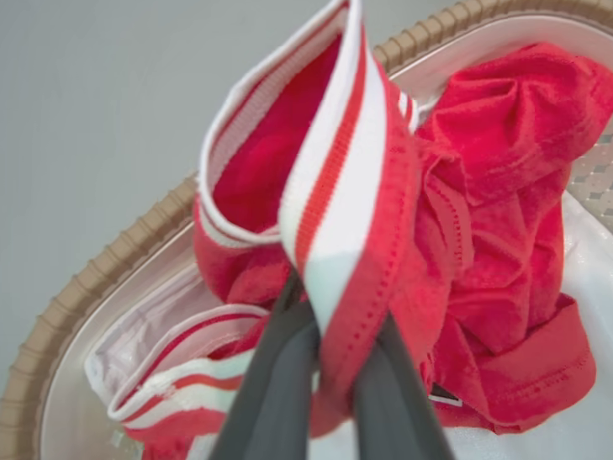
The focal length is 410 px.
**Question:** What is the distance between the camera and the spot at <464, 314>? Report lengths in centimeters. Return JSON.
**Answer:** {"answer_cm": 20.7}

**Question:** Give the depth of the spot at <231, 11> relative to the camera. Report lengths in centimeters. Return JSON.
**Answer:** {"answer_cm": 32.5}

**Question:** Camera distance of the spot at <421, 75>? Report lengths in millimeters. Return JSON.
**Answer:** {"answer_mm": 180}

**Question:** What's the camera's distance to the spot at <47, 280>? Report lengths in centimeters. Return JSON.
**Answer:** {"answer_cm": 28.1}

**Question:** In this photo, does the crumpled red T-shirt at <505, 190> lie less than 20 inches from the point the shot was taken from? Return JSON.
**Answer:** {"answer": true}

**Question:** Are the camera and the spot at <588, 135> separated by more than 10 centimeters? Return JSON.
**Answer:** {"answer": true}

